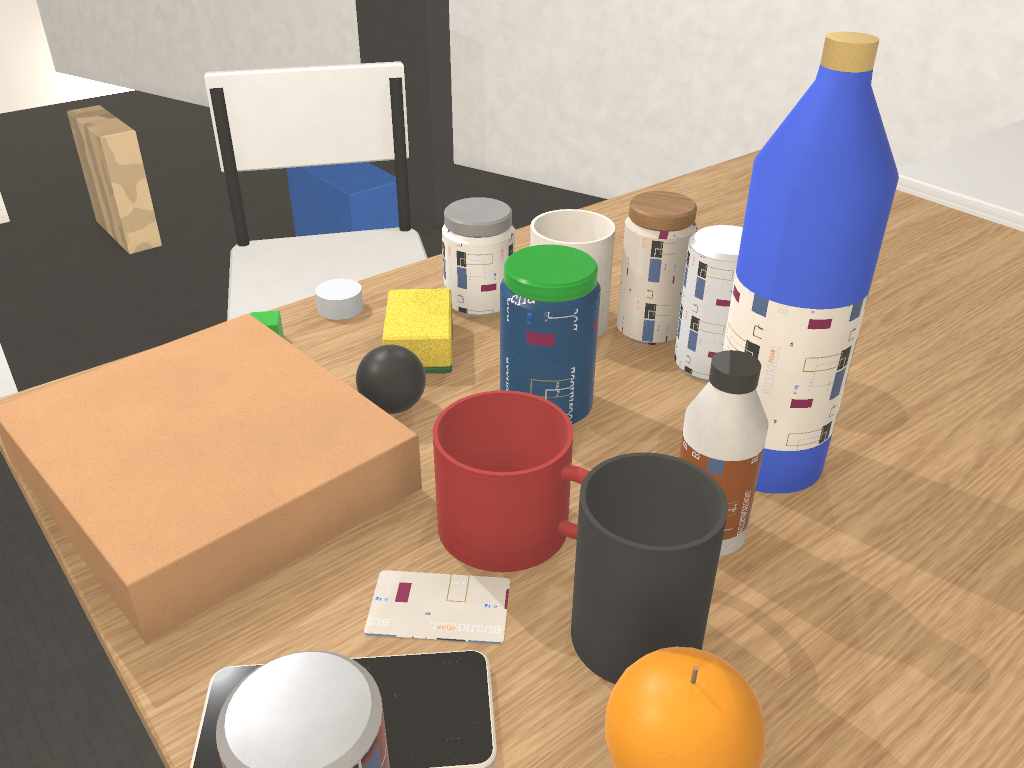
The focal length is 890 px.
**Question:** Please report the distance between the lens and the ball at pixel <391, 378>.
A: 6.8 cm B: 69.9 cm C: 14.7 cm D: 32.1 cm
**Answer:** B

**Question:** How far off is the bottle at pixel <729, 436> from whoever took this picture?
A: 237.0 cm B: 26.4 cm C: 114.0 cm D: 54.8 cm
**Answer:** D

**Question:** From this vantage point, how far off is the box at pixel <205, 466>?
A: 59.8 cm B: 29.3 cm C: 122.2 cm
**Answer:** A

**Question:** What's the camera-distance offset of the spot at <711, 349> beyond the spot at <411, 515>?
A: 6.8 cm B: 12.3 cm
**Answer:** B

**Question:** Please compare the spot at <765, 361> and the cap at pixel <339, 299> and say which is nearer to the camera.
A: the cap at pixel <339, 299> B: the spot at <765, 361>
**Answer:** B

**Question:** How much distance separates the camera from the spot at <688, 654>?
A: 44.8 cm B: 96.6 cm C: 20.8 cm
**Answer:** A

